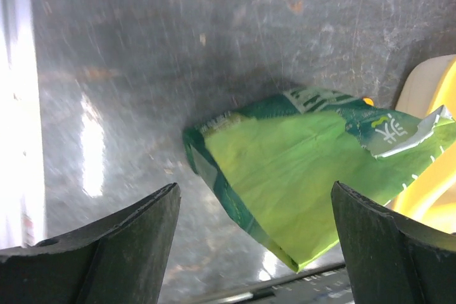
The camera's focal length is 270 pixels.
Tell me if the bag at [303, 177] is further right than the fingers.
Yep.
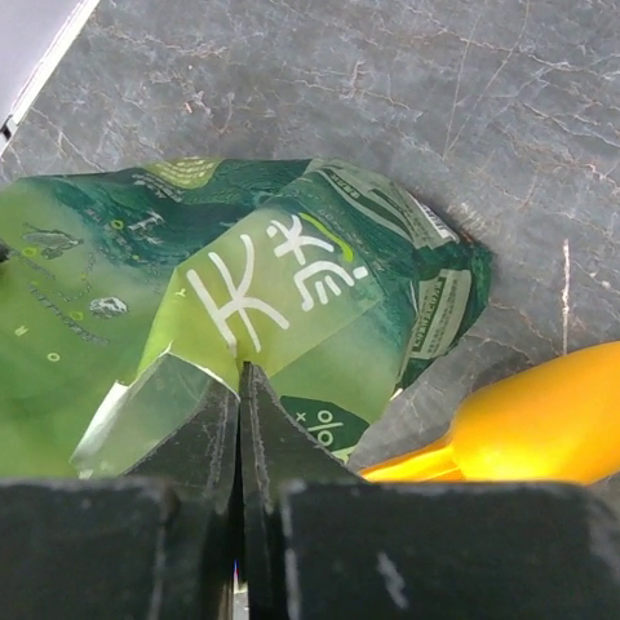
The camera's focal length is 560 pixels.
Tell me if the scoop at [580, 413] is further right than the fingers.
Yep.
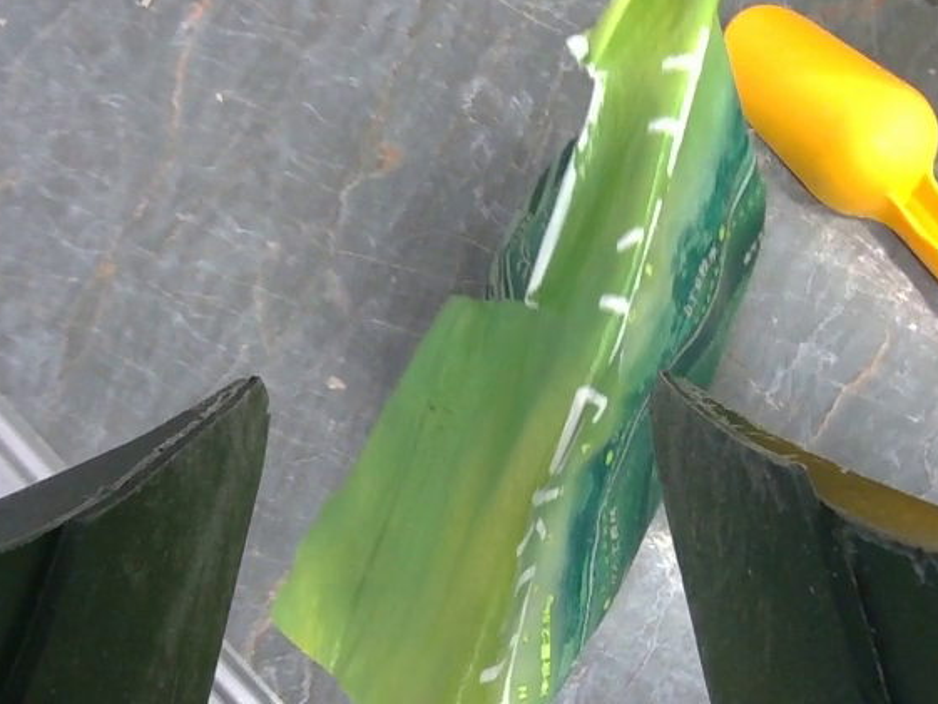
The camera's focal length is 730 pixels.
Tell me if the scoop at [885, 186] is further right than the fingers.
Yep.
